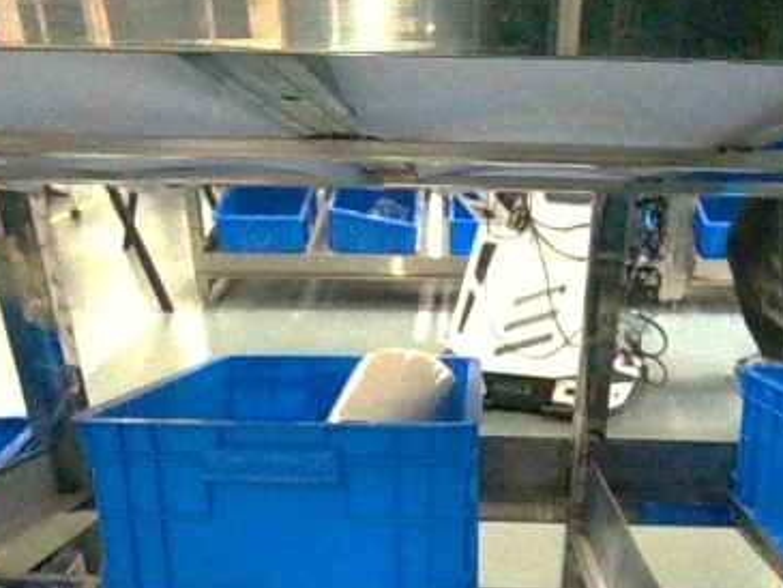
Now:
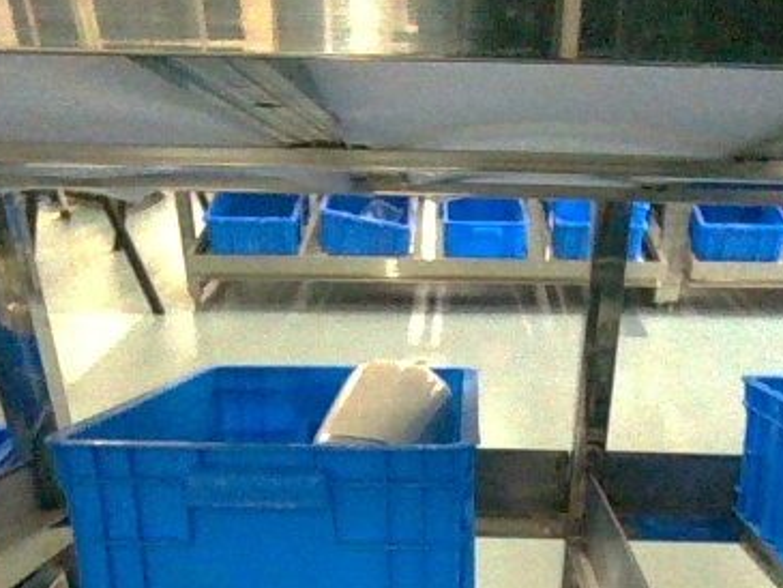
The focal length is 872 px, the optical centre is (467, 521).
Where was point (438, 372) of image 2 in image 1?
[444, 360]
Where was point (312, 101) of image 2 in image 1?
[332, 95]
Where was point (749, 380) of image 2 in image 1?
[744, 369]
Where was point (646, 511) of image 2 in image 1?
[645, 496]
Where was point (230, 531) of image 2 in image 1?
[246, 505]
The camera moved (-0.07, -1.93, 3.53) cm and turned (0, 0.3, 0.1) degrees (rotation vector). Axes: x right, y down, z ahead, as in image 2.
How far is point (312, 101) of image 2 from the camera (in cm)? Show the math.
Same point in image 1: (332, 95)
Lens distortion: small
Without the rotation = (332, 95) rotated by (0, -0.3, -0.1) degrees = (327, 95)
Parallax in x = 327 - 312 = 15 px
Pixels from centre = 327 - 467 = -140 px
Depth = (focal length × move right - pixels from centre × move ahead) / parallax = (872 × (-0.07) - (-140) × 3.53) / 15 = (-61.04 - (-494.2)) / 15 = 433.16 / 15 = 28.9 cm
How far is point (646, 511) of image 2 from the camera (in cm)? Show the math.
Same point in image 1: (645, 496)
Lens distortion: small
Without the rotation = (645, 496) rotated by (0, -0.3, -0.1) degrees = (640, 496)
Parallax in y = 496 - 511 = -15 px
Pixels from centre = 496 - 521 = -25 px
Depth = (focal length × move down - pixels from centre × move ahead) / parallax = (872 × (-1.93) - (-25) × 3.53) / (-15) = (-1682.96 - (-88.25)) / (-15) = -1594.71 / (-15) = 106.3 cm
